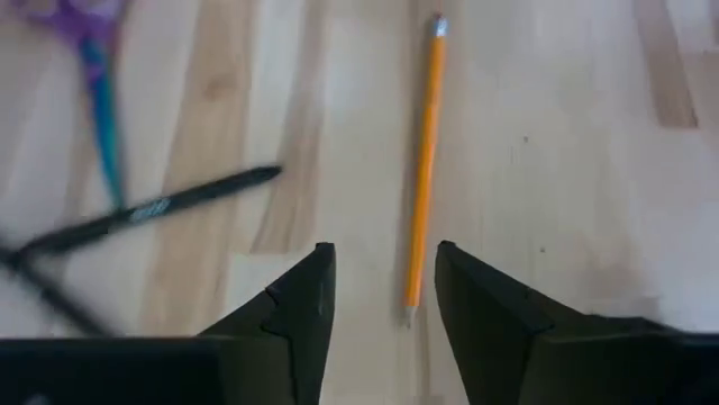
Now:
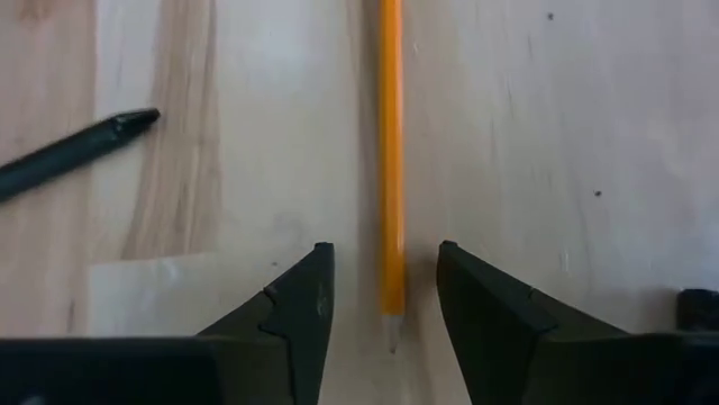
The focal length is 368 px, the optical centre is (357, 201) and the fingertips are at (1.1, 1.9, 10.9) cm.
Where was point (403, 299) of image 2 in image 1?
[418, 296]
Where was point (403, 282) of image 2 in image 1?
[420, 284]
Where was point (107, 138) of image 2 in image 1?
[249, 180]
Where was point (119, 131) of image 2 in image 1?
[257, 177]
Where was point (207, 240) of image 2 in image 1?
[303, 246]
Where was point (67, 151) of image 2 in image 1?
[225, 184]
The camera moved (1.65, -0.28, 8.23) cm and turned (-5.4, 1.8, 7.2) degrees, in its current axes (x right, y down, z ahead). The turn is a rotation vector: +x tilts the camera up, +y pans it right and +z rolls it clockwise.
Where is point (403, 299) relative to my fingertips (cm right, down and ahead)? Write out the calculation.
In image 1: (418, 296)
Lens distortion: small
Without the rotation = (418, 296) rotated by (5.4, -1.8, -7.2) degrees = (414, 252)
Shift in y = 252 - 299 = -47 px
Pixels from centre = 252 - 201 = 51 px
Depth = (focal length * move down - pixels from centre * move ahead) / shift = (368 * (-0.28) - 51 * 8.23) / (-47) = (-103.04 - 419.73) / (-47) = -522.77 / (-47) = 11.1 cm
Right of the camera = (x - centre x) * depth / focal length = (403 - 357) * 11.1 / 368 = 1.4 cm
Down from the camera = (y - centre y) * depth / focal length = (299 - 201) * 11.1 / 368 = 3.0 cm
From the fingertips = (right, down, depth) - fingertips = (1.4, 3.0, 11.1) - (1.1, 1.9, 10.9) = (0.3, 1.1, 0.2) cm
Is that point where the fingertips would close? maybe
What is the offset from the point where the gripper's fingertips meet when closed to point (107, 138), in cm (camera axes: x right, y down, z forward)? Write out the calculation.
In image 1: (249, 180)
Lens distortion: small
Without the rotation = (249, 180) rotated by (5.4, -1.8, -7.2) degrees = (231, 159)
Shift in x = 231 - 107 = 124 px
Pixels from centre = 231 - 357 = -126 px
Depth = (focal length * move right - pixels from centre * move ahead) / shift = (368 * 1.65 - (-126) * 8.23) / 124 = (607.2 - (-1036.98)) / 124 = 1644.18 / 124 = 13.3 cm
Right of the camera: about -9.2 cm
Down from the camera: about -2.3 cm
From the fingertips = (right, down, depth) - fingertips = (-9.2, -2.3, 13.3) - (1.1, 1.9, 10.9) = (-10.3, -4.2, 2.4) cm
Is that point where the fingertips would close? no
